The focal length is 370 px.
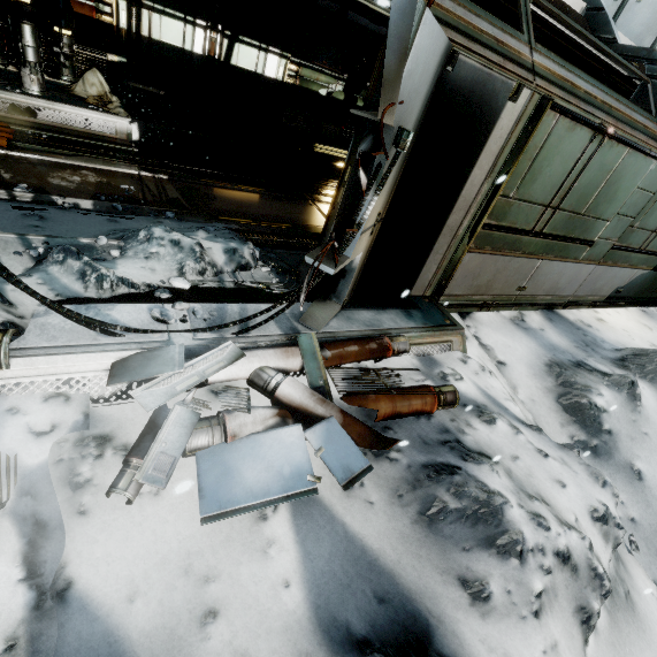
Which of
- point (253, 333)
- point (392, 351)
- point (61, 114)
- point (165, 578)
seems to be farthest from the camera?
point (61, 114)

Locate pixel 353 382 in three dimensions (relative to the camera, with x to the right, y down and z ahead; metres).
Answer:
(0.25, 0.52, 3.54)

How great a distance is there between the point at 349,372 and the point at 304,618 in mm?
2188

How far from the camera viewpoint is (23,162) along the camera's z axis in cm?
584

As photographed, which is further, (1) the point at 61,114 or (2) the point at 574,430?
(1) the point at 61,114

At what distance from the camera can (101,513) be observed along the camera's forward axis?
235 centimetres

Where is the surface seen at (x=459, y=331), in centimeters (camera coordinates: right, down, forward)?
(177, 5, 494)

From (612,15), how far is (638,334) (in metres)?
12.1

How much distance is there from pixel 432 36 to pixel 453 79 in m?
1.12

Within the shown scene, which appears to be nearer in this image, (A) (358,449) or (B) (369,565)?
(B) (369,565)

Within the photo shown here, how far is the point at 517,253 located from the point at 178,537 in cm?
542

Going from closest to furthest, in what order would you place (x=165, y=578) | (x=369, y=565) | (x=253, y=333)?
(x=165, y=578) → (x=369, y=565) → (x=253, y=333)

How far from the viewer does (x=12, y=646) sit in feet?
6.04

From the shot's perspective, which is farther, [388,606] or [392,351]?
[392,351]

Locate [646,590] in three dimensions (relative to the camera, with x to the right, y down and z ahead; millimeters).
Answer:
(3124, 2578, 3600)

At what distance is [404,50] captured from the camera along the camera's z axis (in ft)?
7.19

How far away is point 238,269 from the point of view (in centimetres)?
437

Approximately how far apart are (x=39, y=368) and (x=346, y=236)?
8.51 feet

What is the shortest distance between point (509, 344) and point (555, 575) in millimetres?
3583

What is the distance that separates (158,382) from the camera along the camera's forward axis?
273 cm

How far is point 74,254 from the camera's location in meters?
3.35

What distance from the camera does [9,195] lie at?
16.2 feet

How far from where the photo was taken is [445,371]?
172 inches
